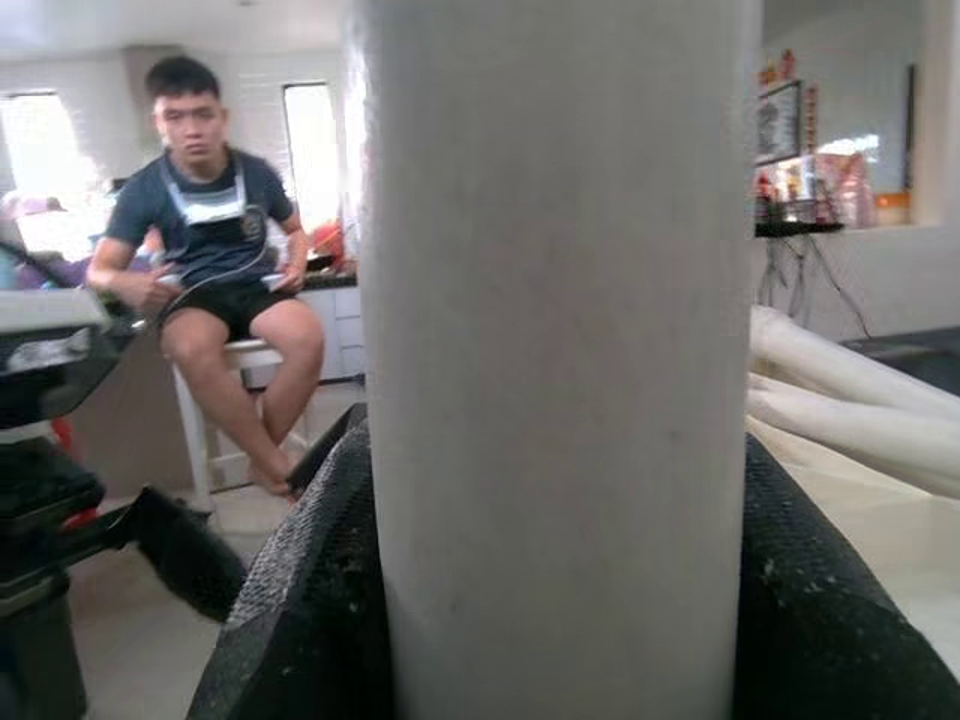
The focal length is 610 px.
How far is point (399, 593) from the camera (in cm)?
5.9
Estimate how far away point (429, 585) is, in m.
0.057
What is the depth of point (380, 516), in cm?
6.1
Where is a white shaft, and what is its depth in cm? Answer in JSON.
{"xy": [555, 149], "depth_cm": 5.2}
